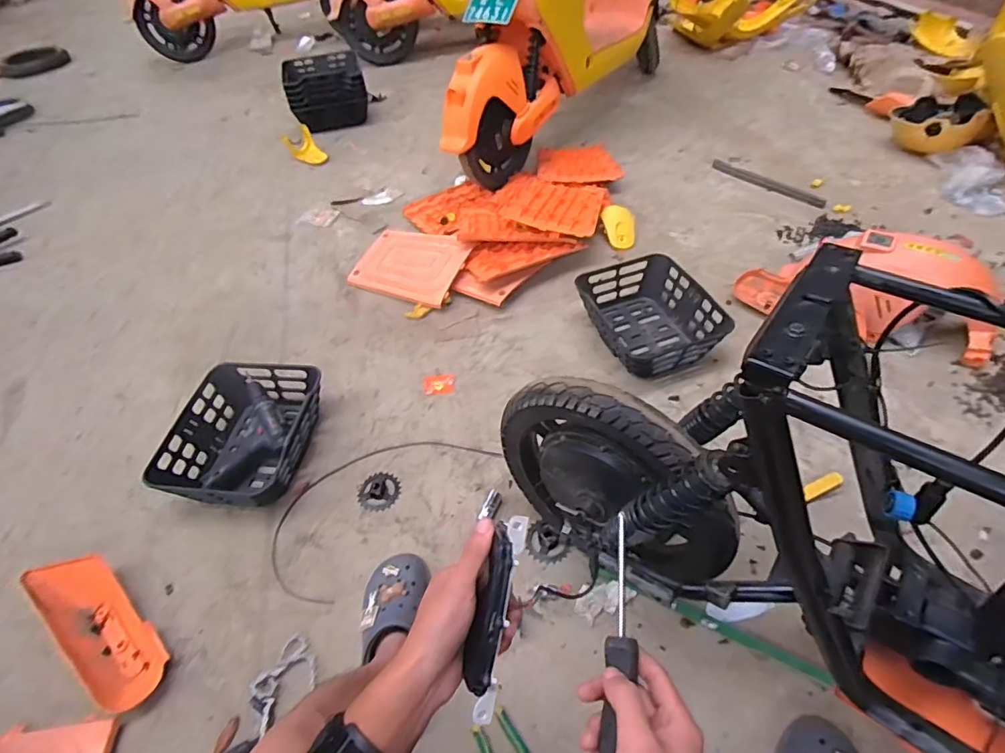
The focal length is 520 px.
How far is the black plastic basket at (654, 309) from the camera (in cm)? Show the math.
Edge pixels: (600, 268), (691, 366)
Actual span ≈ 33.3 cm
Span in pixels = √((691 − 600)² + (366 − 268)²) = 134 px
Depth = focal length × actual span ÷ span in pixels = 520 × 33.3 ÷ 134 = 129.2 cm
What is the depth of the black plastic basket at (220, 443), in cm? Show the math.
Edge pixels: (143, 483), (319, 370)
Actual span ≈ 44.8 cm
Span in pixels = √((319 − 143)² + (483 − 370)²) = 209 px
Depth = focal length × actual span ÷ span in pixels = 520 × 44.8 ÷ 209 = 111.5 cm
